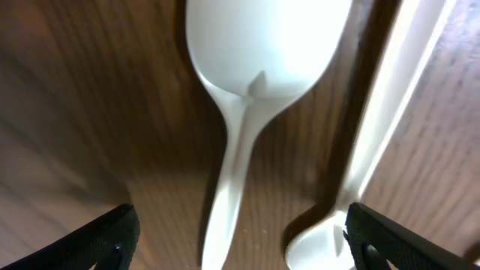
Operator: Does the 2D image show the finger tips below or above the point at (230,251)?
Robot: Above.
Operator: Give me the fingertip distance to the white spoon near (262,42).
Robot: About 0.067 metres.
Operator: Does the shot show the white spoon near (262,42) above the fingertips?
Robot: Yes.
